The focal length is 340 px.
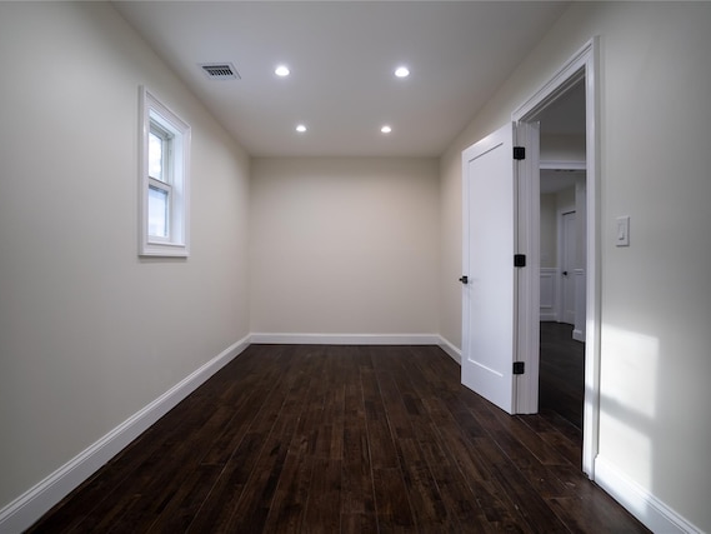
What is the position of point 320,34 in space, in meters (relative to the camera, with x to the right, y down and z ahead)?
(-0.22, -1.43, 2.06)

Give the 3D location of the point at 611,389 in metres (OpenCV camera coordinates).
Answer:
(1.17, 0.56, 1.60)

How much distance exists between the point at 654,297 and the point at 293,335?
12.4ft

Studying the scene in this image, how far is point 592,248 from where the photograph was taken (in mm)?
1697

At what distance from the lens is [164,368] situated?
7.64 feet

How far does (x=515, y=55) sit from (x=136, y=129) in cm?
254

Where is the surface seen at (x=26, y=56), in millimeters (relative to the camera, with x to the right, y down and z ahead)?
(-1347, -859, 1319)

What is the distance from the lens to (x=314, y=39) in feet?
6.90

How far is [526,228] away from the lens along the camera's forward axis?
8.14ft

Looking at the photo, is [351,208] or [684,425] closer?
[684,425]

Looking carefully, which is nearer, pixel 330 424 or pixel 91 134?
pixel 91 134

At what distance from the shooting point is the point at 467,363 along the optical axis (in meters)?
3.02

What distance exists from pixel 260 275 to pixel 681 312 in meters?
4.05

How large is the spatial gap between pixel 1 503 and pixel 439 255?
425 cm

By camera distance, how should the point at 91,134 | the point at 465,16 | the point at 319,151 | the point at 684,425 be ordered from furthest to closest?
the point at 319,151
the point at 465,16
the point at 91,134
the point at 684,425

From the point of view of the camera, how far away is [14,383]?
126 centimetres

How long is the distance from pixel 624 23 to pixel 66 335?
9.41ft

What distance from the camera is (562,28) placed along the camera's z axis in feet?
6.44

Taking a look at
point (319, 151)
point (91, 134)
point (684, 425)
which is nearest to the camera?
point (684, 425)

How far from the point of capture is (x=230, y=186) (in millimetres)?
3758

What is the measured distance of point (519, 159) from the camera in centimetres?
247

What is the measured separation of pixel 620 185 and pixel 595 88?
0.51 m

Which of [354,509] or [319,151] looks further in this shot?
[319,151]
